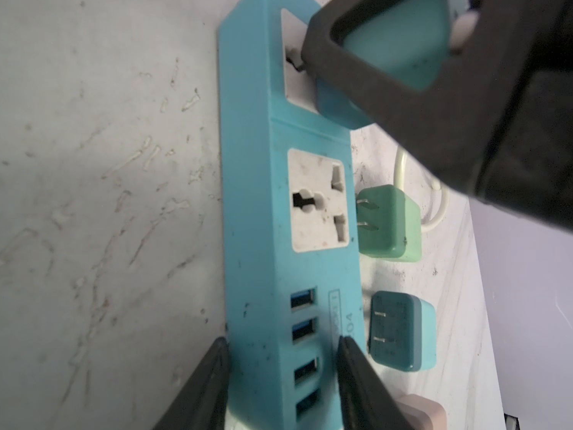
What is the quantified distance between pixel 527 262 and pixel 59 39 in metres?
0.572

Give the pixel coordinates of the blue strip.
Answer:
(252, 219)

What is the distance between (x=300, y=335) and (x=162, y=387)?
47mm

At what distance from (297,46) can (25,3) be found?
0.083 metres

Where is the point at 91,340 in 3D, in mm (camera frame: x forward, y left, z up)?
(74, 55, -33)

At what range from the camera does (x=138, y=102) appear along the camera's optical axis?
0.087 metres

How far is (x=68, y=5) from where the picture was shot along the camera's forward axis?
7.6 cm

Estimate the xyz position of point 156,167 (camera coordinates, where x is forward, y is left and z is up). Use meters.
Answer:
(0.089, 0.045, 0.016)

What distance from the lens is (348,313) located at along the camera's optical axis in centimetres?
10.5

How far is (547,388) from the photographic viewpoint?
0.427m

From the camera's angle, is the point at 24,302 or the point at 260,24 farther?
the point at 260,24

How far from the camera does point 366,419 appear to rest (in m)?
0.067

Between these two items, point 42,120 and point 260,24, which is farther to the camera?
point 260,24

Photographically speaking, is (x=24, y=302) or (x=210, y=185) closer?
(x=24, y=302)

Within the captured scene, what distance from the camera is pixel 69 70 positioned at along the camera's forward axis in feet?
0.245

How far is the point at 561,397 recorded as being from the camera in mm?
418

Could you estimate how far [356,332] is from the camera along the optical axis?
107 mm
